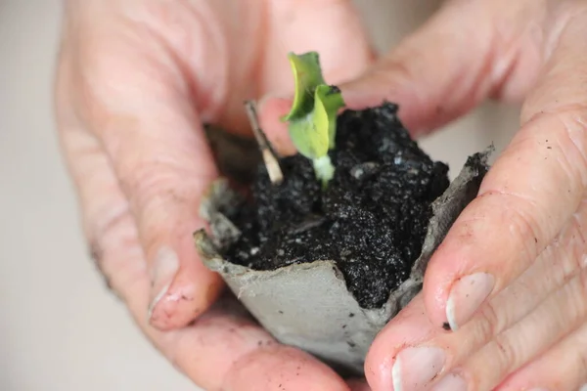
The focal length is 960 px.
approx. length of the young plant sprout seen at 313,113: 3.1 cm
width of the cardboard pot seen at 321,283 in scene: 5.6 cm
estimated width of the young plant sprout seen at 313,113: 1.4 cm
